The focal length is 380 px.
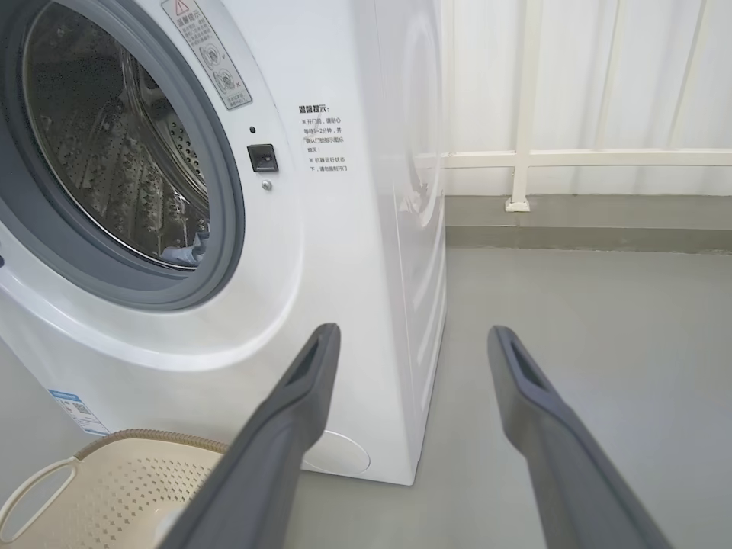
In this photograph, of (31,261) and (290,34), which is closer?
(290,34)

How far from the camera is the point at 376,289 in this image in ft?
1.068

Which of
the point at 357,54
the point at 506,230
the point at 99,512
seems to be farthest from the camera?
the point at 506,230

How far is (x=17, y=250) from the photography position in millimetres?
462

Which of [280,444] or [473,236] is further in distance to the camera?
[473,236]

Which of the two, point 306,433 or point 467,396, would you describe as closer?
point 306,433

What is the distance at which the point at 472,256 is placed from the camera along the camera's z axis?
3.336 feet

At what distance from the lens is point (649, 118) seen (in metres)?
0.865

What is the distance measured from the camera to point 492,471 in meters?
0.513

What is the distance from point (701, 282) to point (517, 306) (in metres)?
0.441

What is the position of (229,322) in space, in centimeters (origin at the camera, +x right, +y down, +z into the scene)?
(-14.9, 5.3, 42.7)

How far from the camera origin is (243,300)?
1.324 ft

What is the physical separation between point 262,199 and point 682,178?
48.08 inches

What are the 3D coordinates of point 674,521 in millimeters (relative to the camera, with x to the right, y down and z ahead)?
(380, 308, 413)

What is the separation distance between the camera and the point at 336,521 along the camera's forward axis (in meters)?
0.495

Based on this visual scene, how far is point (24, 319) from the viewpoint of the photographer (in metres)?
0.500

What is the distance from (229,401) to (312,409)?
17.93 inches

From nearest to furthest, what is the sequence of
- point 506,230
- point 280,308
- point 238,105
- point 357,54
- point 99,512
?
point 357,54
point 238,105
point 280,308
point 99,512
point 506,230

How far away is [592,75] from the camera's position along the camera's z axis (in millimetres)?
853

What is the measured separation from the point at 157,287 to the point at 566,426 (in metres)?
0.469

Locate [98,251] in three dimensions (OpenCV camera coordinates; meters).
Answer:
(-0.329, -0.029, 0.484)

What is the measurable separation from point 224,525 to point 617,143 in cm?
116.3

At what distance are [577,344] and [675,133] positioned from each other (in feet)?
2.098
